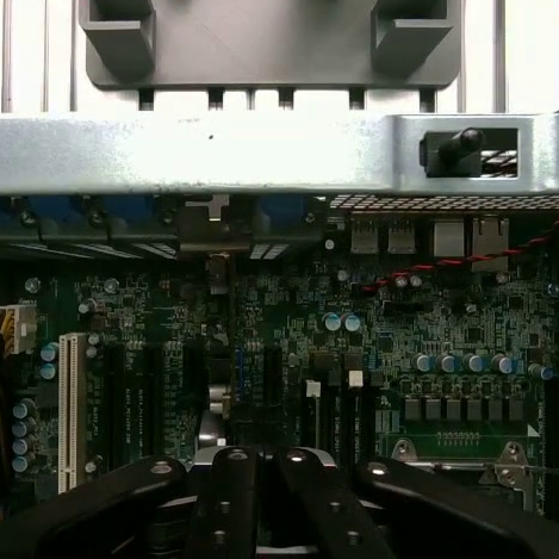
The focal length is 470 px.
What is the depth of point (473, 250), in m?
0.21
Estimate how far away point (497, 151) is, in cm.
9.4
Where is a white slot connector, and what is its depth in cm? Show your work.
Location: (19, 321)
Endpoints: (15, 304), (15, 353)
Size in pixels = 353 - 304 = 49 px
Actual size ≈ 2.3 cm
Depth = focal length * actual size / size in pixels = 470 * 2.3 / 49 = 22.1 cm
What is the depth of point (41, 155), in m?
0.10
